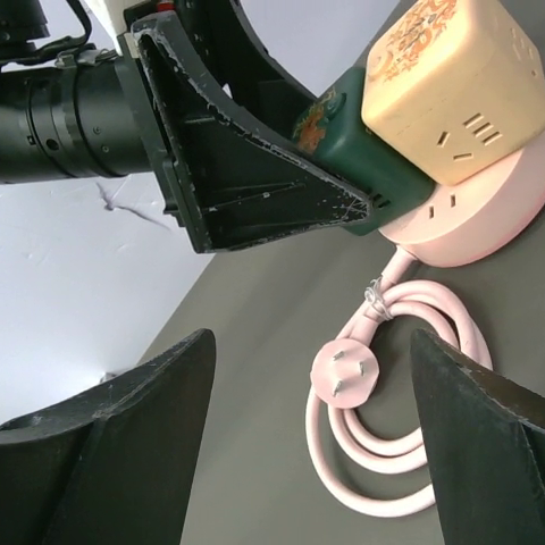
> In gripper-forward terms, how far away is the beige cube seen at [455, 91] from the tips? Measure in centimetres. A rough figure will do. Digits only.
7
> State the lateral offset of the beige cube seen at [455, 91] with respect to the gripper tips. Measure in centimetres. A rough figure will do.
right: 5
